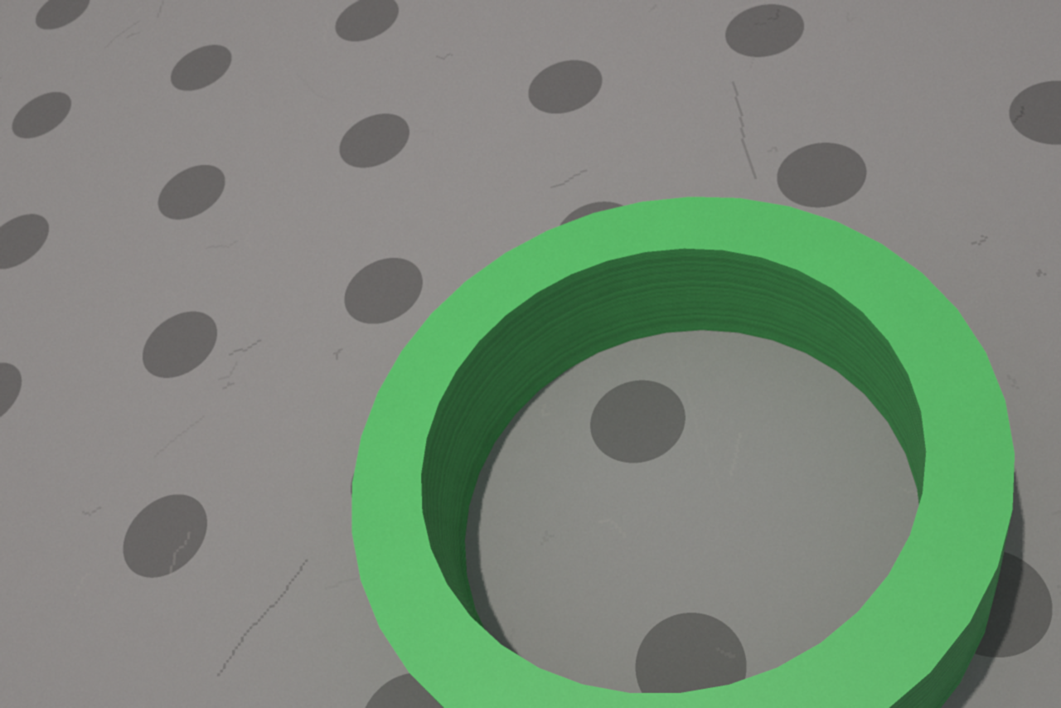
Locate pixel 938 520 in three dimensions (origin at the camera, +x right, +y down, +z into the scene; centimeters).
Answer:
(5.5, 2.3, 15.5)

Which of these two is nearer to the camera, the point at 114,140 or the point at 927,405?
the point at 927,405

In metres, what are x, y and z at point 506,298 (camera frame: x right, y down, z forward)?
(-0.004, -0.010, 0.196)

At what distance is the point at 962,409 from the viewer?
16.3cm

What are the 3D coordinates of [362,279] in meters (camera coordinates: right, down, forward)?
(-0.035, -0.016, 0.240)

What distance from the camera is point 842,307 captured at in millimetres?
182

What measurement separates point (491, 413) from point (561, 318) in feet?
0.069

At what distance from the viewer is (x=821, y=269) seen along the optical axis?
18.3 cm

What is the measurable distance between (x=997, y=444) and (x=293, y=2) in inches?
8.70

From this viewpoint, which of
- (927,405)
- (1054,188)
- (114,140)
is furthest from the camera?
(114,140)

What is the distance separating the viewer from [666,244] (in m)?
0.194

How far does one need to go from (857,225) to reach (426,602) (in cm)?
11.0

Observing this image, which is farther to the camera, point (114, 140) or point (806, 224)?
point (114, 140)

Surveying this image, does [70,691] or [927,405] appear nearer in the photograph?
[927,405]

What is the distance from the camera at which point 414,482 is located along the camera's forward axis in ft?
0.587

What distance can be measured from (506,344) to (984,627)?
88 mm

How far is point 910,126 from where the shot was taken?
227mm

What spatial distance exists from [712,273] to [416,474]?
6.2 centimetres

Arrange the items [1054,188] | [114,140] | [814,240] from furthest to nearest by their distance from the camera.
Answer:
[114,140], [1054,188], [814,240]

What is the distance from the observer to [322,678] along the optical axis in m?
0.191

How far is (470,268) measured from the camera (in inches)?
9.23

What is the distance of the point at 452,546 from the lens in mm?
189

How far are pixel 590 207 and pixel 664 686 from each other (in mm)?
102
